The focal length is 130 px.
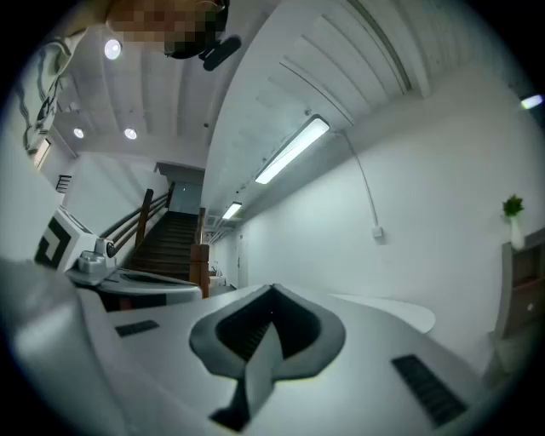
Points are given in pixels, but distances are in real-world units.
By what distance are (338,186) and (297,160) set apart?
0.87 meters

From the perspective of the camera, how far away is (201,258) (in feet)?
3.34

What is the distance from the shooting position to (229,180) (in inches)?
92.51

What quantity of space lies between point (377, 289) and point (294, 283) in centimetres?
116.1

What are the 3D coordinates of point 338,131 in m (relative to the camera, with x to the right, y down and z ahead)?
(0.837, -1.123, 1.388)

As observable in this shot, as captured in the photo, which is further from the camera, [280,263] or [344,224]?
[280,263]

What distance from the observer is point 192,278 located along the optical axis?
0.93 m

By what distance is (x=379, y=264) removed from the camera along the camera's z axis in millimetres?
933

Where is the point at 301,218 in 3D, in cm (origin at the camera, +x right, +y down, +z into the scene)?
(40.1, 0.9, 188.9)

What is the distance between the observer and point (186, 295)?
0.10 metres

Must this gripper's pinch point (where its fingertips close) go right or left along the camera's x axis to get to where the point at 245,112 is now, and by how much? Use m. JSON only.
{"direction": "left", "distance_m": 0.253}

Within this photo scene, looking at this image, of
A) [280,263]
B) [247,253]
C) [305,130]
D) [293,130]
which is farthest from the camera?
[247,253]

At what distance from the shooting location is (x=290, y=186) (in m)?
2.19

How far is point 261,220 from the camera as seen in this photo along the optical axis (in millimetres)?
2924

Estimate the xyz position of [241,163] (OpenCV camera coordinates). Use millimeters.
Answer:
(-524, -867, 1944)

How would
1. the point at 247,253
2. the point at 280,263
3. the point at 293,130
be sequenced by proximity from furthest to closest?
the point at 247,253
the point at 280,263
the point at 293,130

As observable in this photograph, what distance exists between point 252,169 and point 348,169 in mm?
1494

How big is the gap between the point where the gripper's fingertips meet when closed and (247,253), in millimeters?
3467

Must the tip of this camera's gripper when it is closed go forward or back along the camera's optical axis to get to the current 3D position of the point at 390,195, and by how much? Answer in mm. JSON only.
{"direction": "forward", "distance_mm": 817}

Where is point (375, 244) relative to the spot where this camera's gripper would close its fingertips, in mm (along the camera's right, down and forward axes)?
(940, 196, 892)

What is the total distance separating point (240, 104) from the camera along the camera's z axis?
885mm

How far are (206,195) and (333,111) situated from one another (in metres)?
2.54

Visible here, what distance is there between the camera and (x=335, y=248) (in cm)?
134.5

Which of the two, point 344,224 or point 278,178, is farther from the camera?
point 278,178

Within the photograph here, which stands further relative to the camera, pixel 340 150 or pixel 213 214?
pixel 213 214

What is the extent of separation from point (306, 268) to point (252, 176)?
1806mm

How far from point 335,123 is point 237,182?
1934 mm
